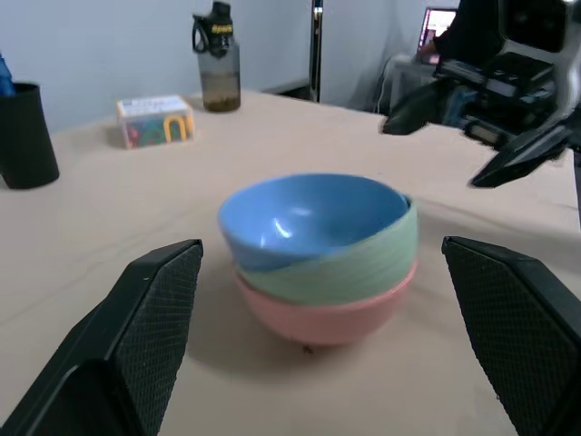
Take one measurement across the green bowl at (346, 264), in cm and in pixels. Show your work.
Physical size ≈ 9.5 cm
Opposite edges: (271, 295), (416, 237)
Size in the image = √((416 − 271)² + (295 − 237)²) = 156 px
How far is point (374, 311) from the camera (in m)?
0.212
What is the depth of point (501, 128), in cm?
24.4
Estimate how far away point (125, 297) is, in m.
0.066
